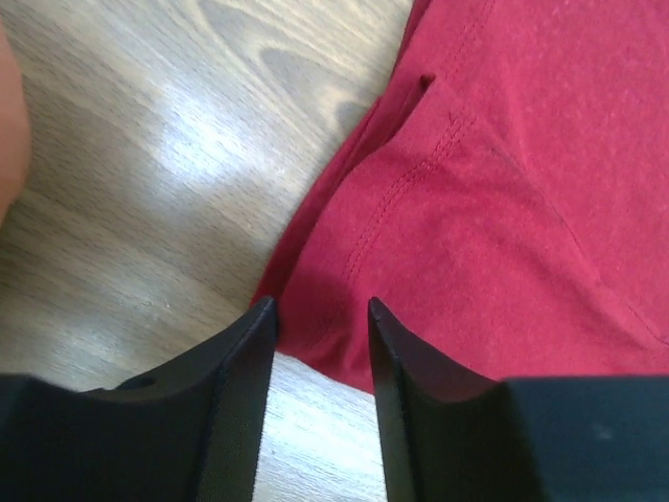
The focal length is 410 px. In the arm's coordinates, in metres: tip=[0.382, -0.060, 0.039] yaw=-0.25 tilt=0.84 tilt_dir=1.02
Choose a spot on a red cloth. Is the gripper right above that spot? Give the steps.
Red cloth: at (493, 201)
Going straight down, the gripper lands at: (308, 299)
Offset right in the picture ≈ 0.088 m
Offset up in the picture ≈ 0.041 m
Picture right, in the arm's axes = (cos(yaw), sin(yaw)) = (cos(-0.25), sin(-0.25)) = (0.969, -0.247)
Picture up, in the arm's axes = (-sin(yaw), cos(yaw)) = (0.247, 0.969)
Move = offset right · picture right + offset up · picture up = 0.088 · (0.969, -0.247) + 0.041 · (0.247, 0.969) = (0.095, 0.018) m
New position = tip + move = (0.382, -0.060) + (0.095, 0.018) = (0.477, -0.042) m
Length of the move = √(0.095² + 0.018²) = 0.097 m
Lined up (within 0.02 m)? 0.097 ≥ 0.02, so no
